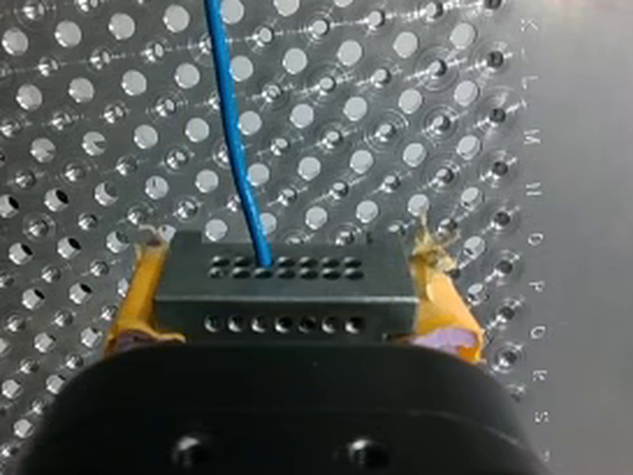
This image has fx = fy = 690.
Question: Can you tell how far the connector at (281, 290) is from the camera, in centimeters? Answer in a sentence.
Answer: The depth of the connector at (281, 290) is 12 centimeters.

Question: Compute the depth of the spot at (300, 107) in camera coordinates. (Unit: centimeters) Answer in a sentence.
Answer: The z-distance from the camera to the spot at (300, 107) is 26 centimeters.

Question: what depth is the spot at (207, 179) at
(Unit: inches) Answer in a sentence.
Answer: The z-distance from the camera to the spot at (207, 179) is 11 inches.

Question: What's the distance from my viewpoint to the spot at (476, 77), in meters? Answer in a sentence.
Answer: From the viewpoint of this photo, the spot at (476, 77) is 0.26 meters away.

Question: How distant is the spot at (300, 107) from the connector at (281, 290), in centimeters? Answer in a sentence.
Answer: Measured in 3D, the distance from the connector at (281, 290) to the spot at (300, 107) is 15 centimeters.

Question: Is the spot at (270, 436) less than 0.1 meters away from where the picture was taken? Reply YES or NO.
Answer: YES

